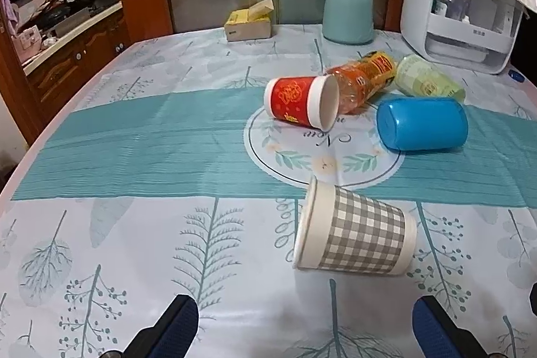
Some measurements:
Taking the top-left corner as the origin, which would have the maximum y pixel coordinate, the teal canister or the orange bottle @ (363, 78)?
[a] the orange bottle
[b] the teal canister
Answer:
[a]
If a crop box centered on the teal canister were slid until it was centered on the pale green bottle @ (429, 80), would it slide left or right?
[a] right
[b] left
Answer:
[a]
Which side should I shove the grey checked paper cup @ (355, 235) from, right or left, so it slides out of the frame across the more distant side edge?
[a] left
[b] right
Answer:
[b]
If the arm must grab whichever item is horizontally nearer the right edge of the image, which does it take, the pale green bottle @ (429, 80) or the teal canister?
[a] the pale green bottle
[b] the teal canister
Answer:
[a]
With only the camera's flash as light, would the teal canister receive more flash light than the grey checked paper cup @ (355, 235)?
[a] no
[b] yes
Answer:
[a]
